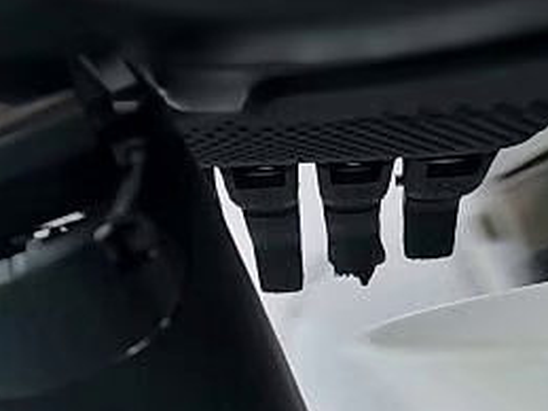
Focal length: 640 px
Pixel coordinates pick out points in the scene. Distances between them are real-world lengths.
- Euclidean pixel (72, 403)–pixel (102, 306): 0.011 metres.
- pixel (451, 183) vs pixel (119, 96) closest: Pixel (119, 96).
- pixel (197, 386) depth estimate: 0.065 metres.
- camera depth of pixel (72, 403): 0.061 metres.
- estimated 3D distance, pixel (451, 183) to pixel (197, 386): 0.094 metres.
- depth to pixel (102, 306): 0.060 metres.
